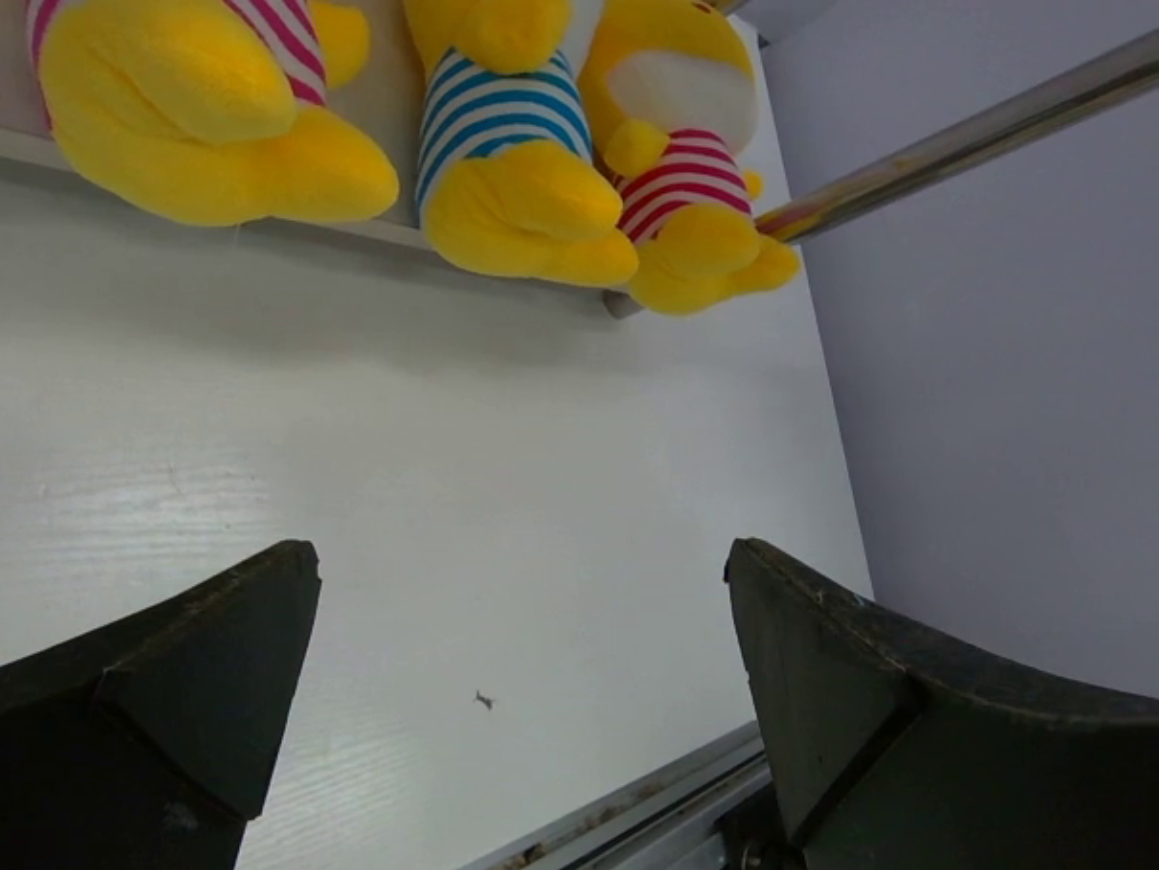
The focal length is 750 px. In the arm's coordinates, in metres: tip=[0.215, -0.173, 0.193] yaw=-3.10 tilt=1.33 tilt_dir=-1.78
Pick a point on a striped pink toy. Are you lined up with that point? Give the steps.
Striped pink toy: pixel (284, 27)
Going straight down, the gripper lands at: (170, 635)
Error right in the picture ~ -0.039 m, ignoring height (the point only appears right of the landing spot because of the viewpoint)
Error up in the picture ~ 0.159 m
Picture right, in the arm's axes = (cos(yaw), sin(yaw)) = (cos(-3.10), sin(-3.10)) = (-0.999, -0.042)
Picture up, in the arm's axes = (-sin(yaw), cos(yaw)) = (0.042, -0.999)
Move = error right * picture right + error up * picture up = -0.039 * (-0.999, -0.042) + 0.159 * (0.042, -0.999) = (0.046, -0.157) m
New position = tip + move = (0.215, -0.173) + (0.046, -0.157) = (0.261, -0.330) m
Length of the move = sqrt(0.046**2 + (-0.157)**2) = 0.164 m
Lined up (within 0.02 m)? 0.164 >= 0.02, so no
